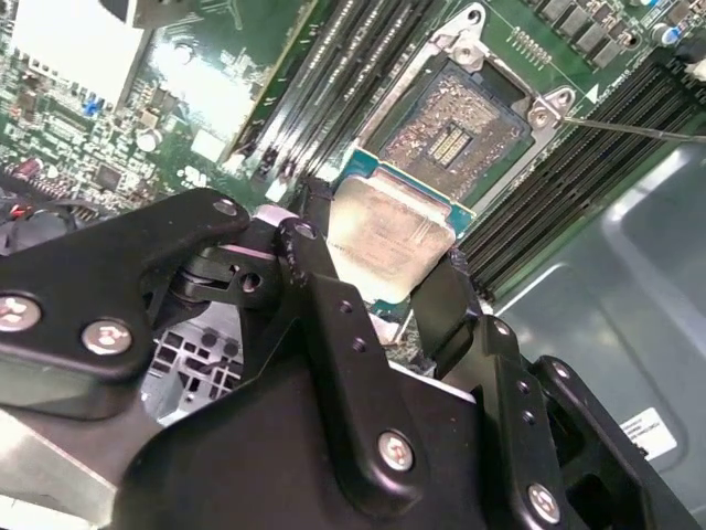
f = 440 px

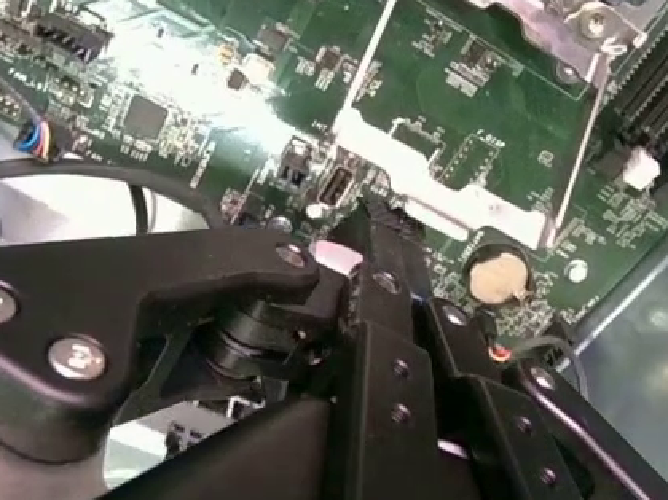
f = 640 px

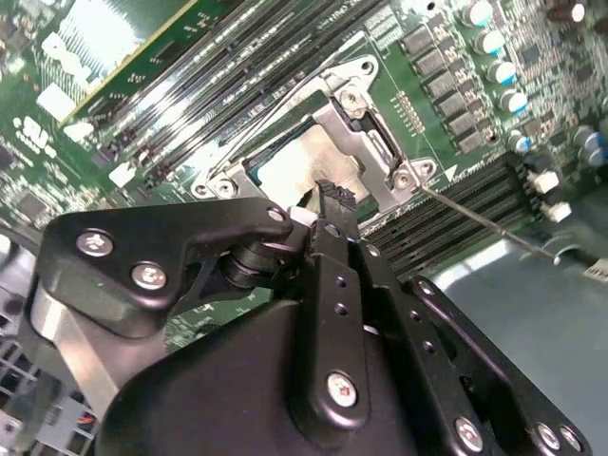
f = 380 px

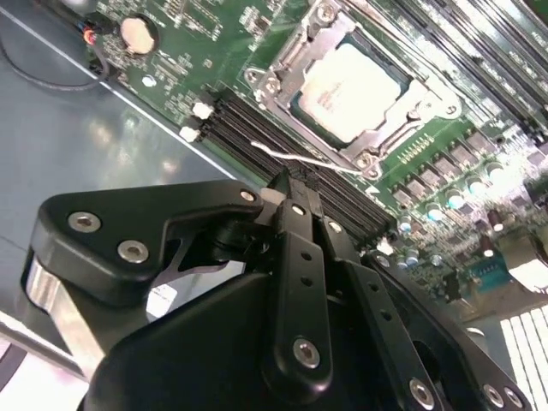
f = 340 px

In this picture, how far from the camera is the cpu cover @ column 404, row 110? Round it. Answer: The cpu cover @ column 404, row 110 appears at a camera distance of 7 inches.
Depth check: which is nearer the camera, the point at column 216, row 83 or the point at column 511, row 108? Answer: Between the point at column 216, row 83 and the point at column 511, row 108, the one that comes first in depth is the point at column 511, row 108.
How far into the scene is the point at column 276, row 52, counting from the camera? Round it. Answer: The range from the camera to the point at column 276, row 52 is 7 inches.
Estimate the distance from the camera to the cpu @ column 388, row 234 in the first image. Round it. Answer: The z-distance from the camera to the cpu @ column 388, row 234 in the first image is 6 inches.
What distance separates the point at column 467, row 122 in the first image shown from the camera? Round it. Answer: The point at column 467, row 122 in the first image shown has a depth from the camera of 8 inches.
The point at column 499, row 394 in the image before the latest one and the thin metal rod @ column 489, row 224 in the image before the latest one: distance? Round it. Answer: A straight line from the point at column 499, row 394 in the image before the latest one to the thin metal rod @ column 489, row 224 in the image before the latest one would be 5 inches long.
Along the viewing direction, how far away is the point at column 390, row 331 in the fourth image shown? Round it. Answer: By my estimate, the point at column 390, row 331 in the fourth image shown is 3 inches from the camera.
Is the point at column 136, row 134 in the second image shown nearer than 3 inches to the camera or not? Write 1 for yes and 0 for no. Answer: 0
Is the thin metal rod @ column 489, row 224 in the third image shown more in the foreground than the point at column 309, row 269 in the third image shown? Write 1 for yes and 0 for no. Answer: 0
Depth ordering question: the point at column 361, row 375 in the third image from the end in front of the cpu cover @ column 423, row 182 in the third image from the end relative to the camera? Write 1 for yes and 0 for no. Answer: 1
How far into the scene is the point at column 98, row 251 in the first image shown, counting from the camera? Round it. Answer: Measured from the camera, the point at column 98, row 251 in the first image shown is 3 inches away.
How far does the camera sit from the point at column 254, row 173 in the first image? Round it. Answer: The depth at the point at column 254, row 173 in the first image is 8 inches.
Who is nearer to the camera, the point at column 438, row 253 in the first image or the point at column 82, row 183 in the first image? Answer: In the depth comparison of the point at column 438, row 253 in the first image and the point at column 82, row 183 in the first image, the closer one is the point at column 438, row 253 in the first image.
